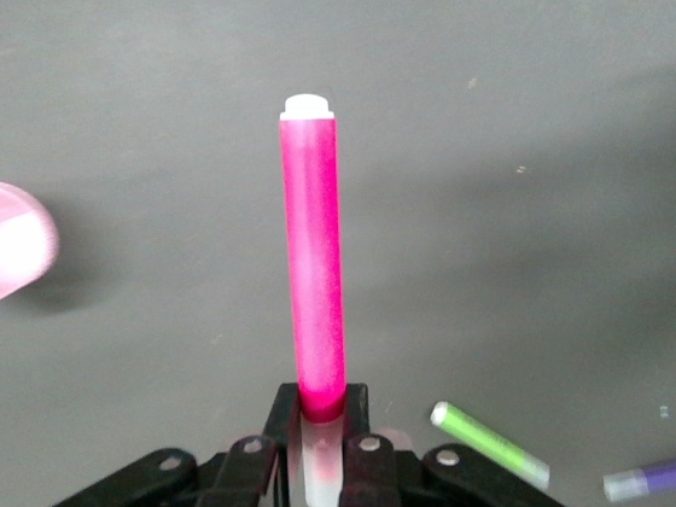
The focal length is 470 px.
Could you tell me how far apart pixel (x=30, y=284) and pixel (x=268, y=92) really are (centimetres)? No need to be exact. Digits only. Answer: 24
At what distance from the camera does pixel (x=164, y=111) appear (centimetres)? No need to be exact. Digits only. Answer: 33
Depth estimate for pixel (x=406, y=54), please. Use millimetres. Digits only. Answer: 324
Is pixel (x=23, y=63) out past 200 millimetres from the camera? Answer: yes
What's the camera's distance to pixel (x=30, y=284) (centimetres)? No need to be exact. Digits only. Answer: 37
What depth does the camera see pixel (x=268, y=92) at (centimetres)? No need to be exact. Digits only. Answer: 33
